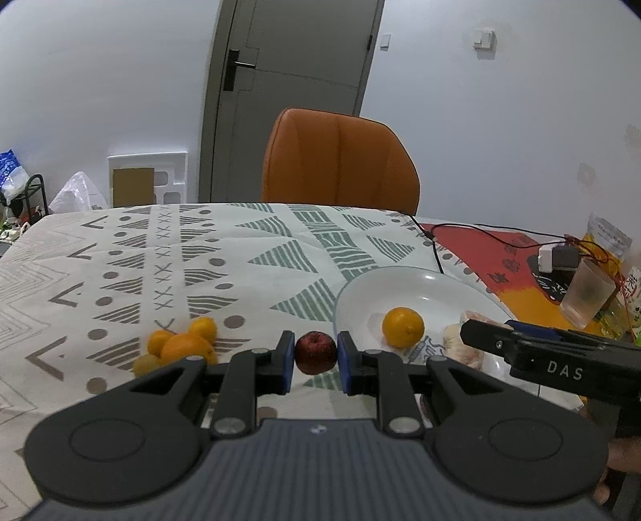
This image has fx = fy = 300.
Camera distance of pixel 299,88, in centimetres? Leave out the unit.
142.7
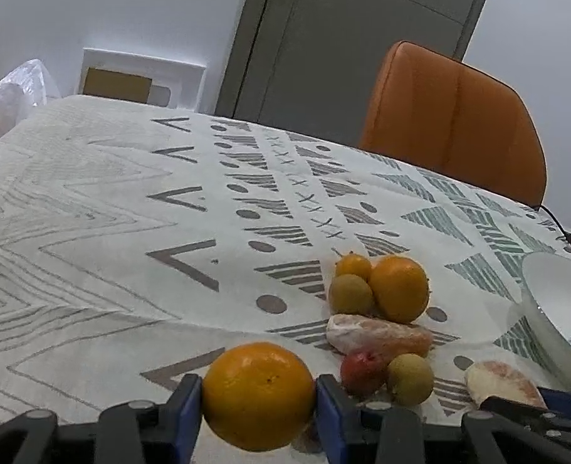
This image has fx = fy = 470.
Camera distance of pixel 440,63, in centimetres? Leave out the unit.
85.1
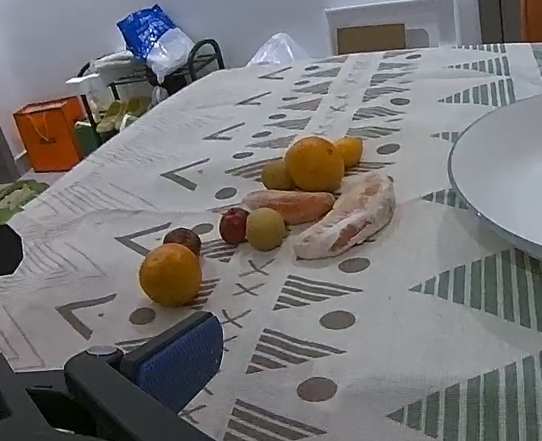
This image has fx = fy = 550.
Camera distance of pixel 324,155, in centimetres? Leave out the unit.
38.8
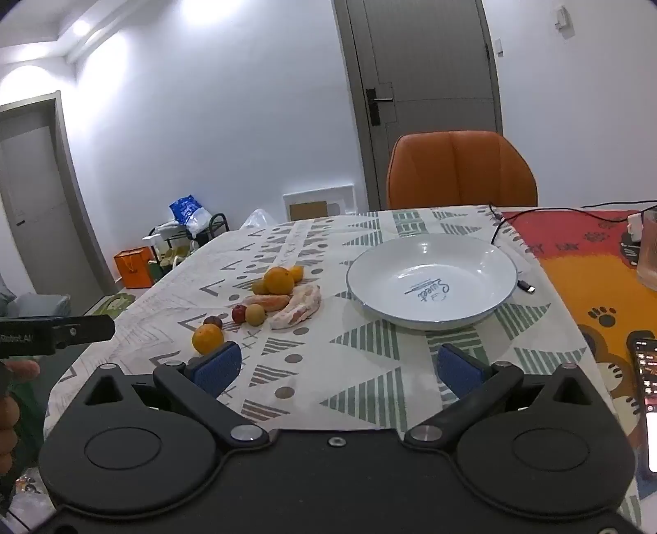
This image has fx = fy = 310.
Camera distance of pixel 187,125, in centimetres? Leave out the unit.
178.2
